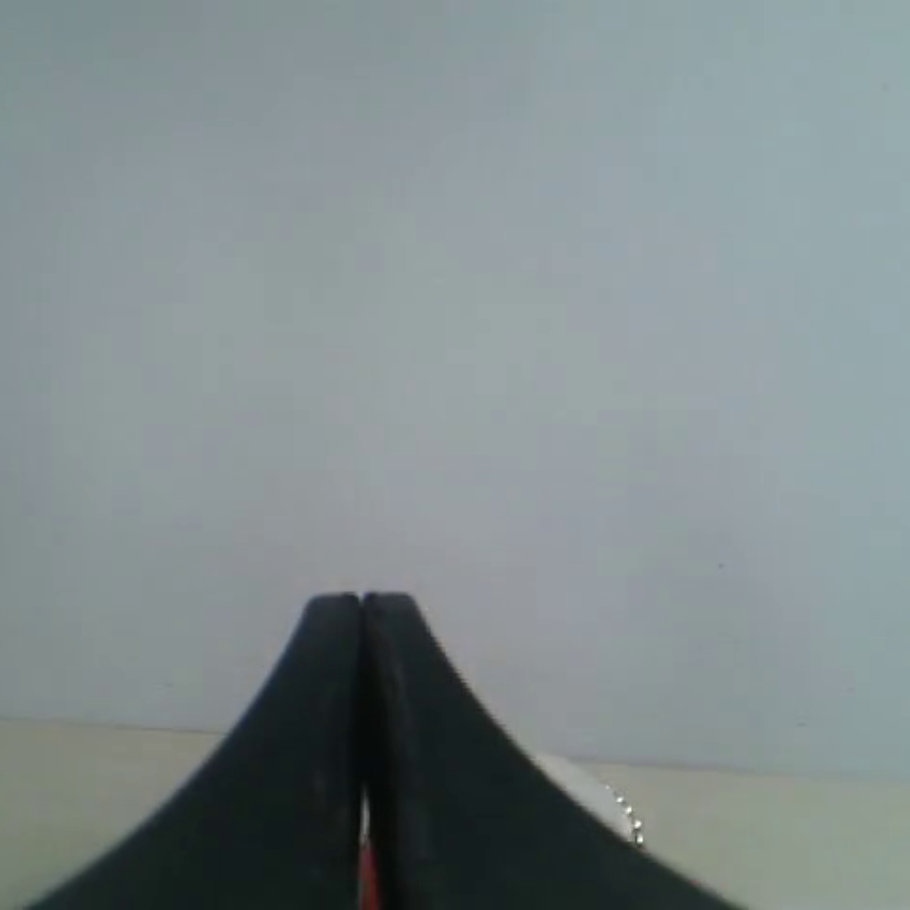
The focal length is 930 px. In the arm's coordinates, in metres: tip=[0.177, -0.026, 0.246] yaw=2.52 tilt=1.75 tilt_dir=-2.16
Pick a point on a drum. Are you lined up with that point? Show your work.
Drum: pixel (592, 787)
Where the gripper would land if lowered straight down: below the image
Error right in the image ≈ 0.148 m
Error up in the image ≈ 0.316 m
Image right, in the arm's axes = (cos(yaw), sin(yaw)) = (cos(2.52), sin(2.52)) = (-0.813, 0.582)
Image up, in the arm's axes = (-sin(yaw), cos(yaw)) = (-0.582, -0.813)
Move = error right × image right + error up × image up = 0.148 × (-0.813, 0.582) + 0.316 × (-0.582, -0.813) = (-0.304, -0.171) m
Goal = tip + move = (0.177, -0.026) + (-0.304, -0.171) = (-0.127, -0.197) m
Distance to move = √((-0.304)² + (-0.171)²) = 0.349 m
Lined up (within 0.02 m)? 0.349 ≥ 0.02, so no
